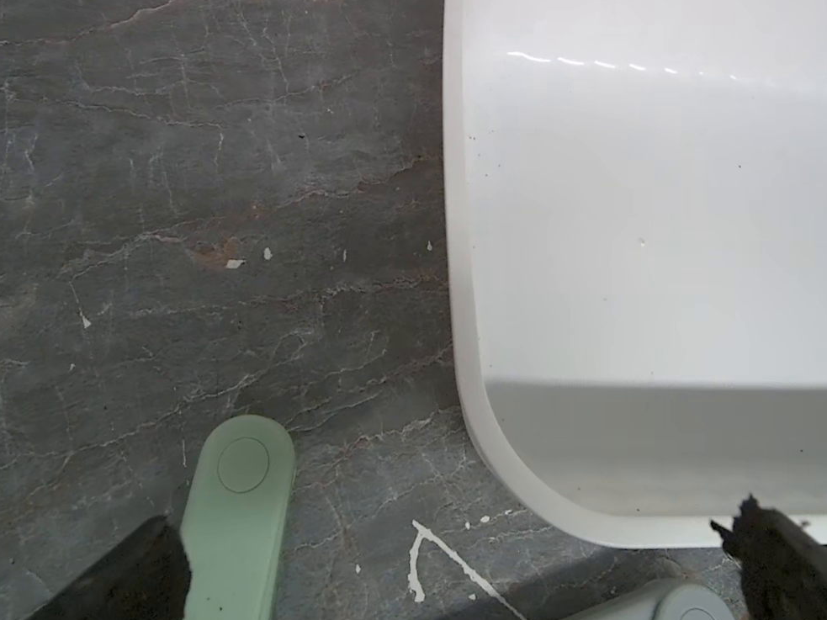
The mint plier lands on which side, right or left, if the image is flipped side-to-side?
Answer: right
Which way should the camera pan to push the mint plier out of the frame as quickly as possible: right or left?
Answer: right
